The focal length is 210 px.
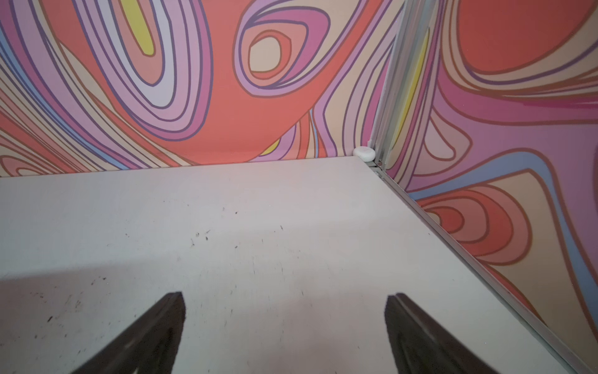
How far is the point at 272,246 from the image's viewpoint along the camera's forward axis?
260mm

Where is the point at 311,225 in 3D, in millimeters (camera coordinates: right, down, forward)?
(31, 50, 292)

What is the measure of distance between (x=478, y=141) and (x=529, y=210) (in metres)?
0.095

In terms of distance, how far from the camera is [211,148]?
44.3cm

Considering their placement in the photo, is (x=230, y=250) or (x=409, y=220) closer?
(x=230, y=250)

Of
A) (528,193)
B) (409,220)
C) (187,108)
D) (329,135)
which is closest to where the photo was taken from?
(528,193)

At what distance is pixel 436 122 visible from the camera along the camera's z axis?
0.343 meters

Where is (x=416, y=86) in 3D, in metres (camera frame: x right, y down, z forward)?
(0.232, -0.169, 0.380)

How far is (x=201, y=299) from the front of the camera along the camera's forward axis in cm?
20.5

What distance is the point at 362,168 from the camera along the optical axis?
1.390 ft

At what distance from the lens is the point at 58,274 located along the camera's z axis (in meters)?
0.222

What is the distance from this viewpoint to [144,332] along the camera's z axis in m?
0.074

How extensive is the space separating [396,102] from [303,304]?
1.327 ft

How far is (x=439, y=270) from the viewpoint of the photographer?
0.789 feet

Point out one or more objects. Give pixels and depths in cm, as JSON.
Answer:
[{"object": "metal rail", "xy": [483, 271], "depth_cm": 26.9}]

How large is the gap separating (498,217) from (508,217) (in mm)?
11

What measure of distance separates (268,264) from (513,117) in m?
0.324

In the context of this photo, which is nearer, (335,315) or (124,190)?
(335,315)
